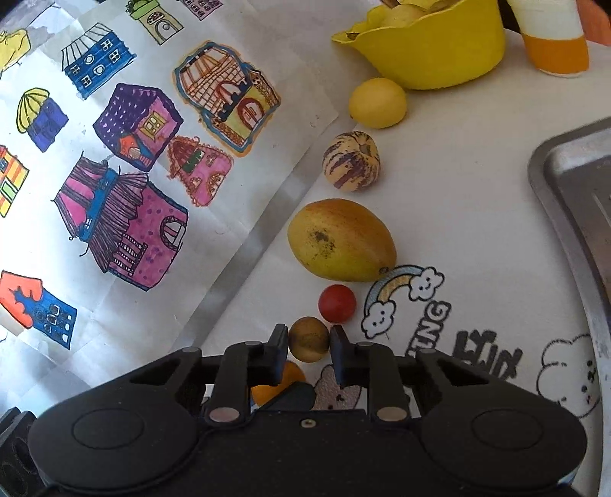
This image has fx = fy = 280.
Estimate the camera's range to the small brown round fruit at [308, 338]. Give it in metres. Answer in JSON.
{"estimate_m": 0.135}

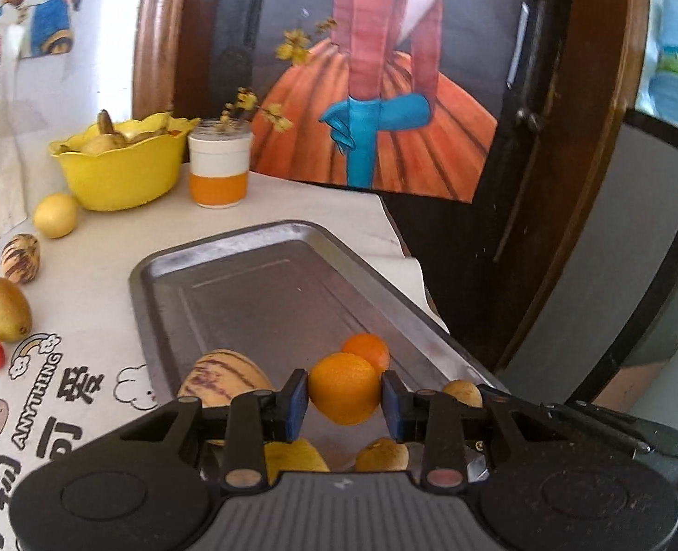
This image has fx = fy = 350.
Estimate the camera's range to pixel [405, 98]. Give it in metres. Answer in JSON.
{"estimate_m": 0.689}

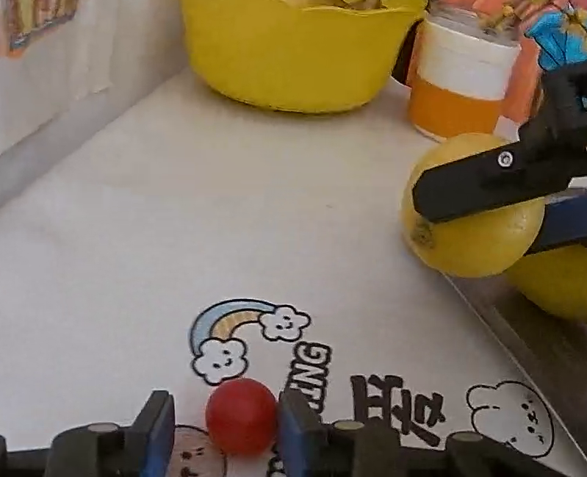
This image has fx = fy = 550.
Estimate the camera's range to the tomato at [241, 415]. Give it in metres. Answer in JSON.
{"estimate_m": 0.152}

